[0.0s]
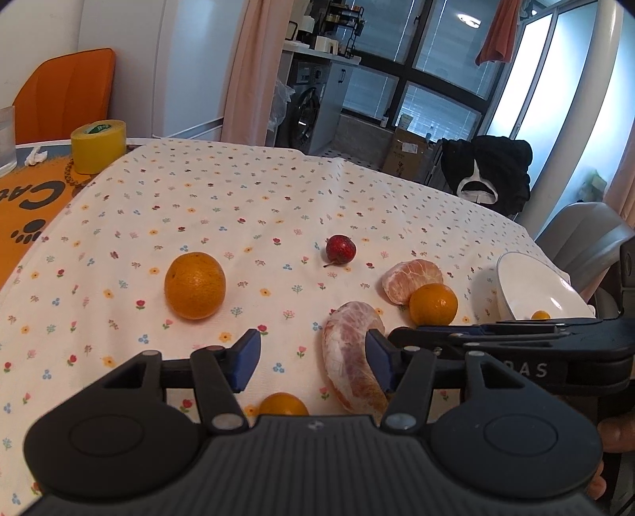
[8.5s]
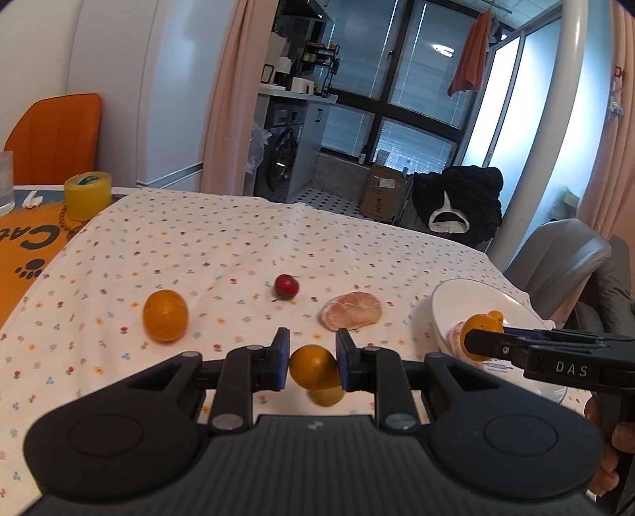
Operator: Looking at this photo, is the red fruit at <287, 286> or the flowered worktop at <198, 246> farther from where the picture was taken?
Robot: The flowered worktop.
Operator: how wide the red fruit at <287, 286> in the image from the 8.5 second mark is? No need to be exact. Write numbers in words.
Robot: Twenty-six millimetres.
